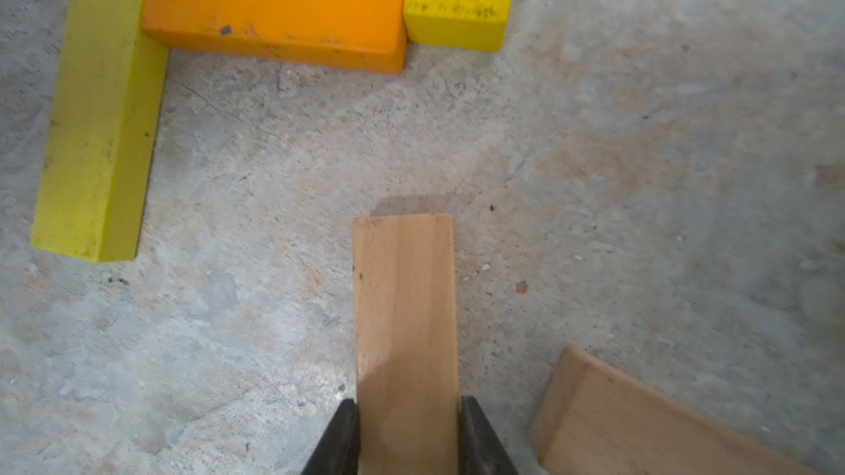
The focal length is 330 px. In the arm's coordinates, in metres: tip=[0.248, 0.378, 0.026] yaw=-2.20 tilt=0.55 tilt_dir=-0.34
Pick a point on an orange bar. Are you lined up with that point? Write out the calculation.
Orange bar: at (275, 0)
Where the gripper would land: (405, 412)
Gap right in the image ≈ -0.041 m
Gap up in the image ≈ 0.116 m
Image right, in the arm's axes = (cos(yaw), sin(yaw)) = (cos(-2.20), sin(-2.20)) = (-0.589, -0.808)
Image up, in the arm's axes = (-sin(yaw), cos(yaw)) = (0.808, -0.589)
Move = gap right · image right + gap up · image up = -0.041 · (-0.589, -0.808) + 0.116 · (0.808, -0.589) = (0.118, -0.035) m
Target = tip + move = (0.248, 0.378) + (0.118, -0.035) = (0.366, 0.343) m
Length of the move = √(0.118² + (-0.035)²) = 0.123 m
Lined up (within 0.02 m)? 0.123 ≥ 0.02, so no
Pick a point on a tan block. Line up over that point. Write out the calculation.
Tan block: at (405, 310)
Where the gripper would land: (405, 412)
Gap right in the image ≈ 0.000 m
Gap up in the image ≈ 0.029 m
Image right, in the arm's axes = (cos(yaw), sin(yaw)) = (cos(-2.20), sin(-2.20)) = (-0.589, -0.808)
Image up, in the arm's axes = (-sin(yaw), cos(yaw)) = (0.808, -0.589)
Move = gap right · image right + gap up · image up = 0.000 · (-0.589, -0.808) + 0.029 · (0.808, -0.589) = (0.023, -0.017) m
Target = tip + move = (0.248, 0.378) + (0.023, -0.017) = (0.271, 0.361) m
Length of the move = √(0.023² + (-0.017)²) = 0.029 m
Lined up to begin with (within 0.02 m)? 0.029 ≥ 0.02, so no
